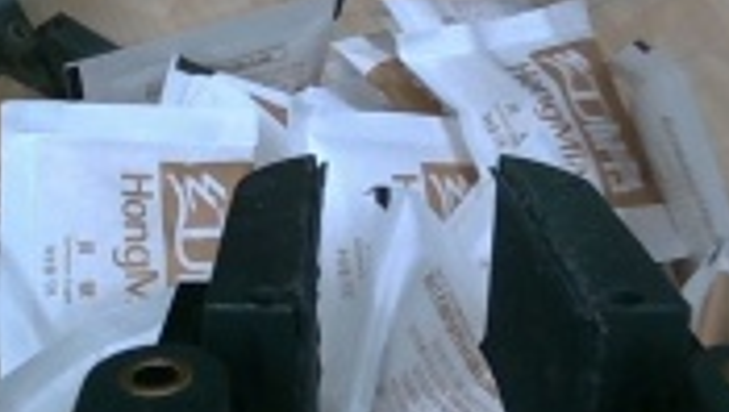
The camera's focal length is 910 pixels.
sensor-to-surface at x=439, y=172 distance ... 18.4 cm
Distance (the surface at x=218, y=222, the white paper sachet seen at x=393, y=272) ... 4.2 cm
